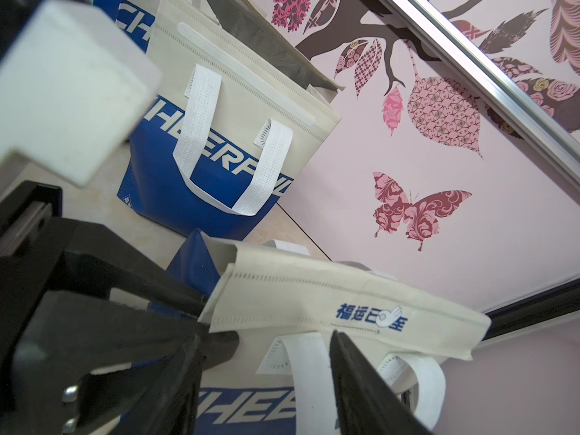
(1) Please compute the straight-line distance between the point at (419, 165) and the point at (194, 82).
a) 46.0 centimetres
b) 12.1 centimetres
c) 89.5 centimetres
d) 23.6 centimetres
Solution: a
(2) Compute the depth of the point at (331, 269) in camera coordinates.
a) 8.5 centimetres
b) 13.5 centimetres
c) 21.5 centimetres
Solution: b
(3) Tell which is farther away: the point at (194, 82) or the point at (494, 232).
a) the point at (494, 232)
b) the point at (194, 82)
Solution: a
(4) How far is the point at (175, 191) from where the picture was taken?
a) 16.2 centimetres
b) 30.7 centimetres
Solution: b
